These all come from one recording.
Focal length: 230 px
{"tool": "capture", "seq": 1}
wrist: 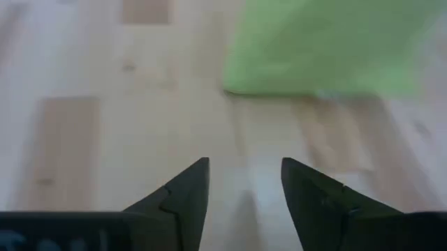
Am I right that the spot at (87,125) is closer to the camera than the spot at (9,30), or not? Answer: yes
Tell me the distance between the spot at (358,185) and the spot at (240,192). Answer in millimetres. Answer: 79 millimetres
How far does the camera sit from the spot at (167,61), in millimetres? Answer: 180 millimetres
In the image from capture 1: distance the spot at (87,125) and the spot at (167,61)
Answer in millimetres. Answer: 75 millimetres
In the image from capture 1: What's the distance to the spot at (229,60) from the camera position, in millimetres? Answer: 187 millimetres
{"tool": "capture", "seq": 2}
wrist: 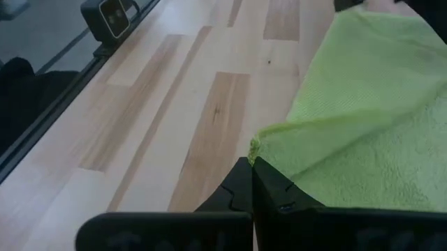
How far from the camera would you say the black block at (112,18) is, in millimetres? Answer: 278 millimetres
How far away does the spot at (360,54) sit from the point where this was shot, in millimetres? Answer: 254 millimetres
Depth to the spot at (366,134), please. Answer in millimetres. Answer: 185 millimetres
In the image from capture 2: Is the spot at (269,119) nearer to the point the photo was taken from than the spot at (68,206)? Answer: no
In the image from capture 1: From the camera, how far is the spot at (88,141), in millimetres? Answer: 142 millimetres
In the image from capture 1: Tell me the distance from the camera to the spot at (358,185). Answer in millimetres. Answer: 148 millimetres
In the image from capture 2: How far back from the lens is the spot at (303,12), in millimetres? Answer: 329 millimetres
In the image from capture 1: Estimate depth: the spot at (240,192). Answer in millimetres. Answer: 137 millimetres
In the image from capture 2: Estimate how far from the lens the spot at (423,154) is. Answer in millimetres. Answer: 171 millimetres
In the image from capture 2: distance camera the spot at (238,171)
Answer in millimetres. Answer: 86 millimetres
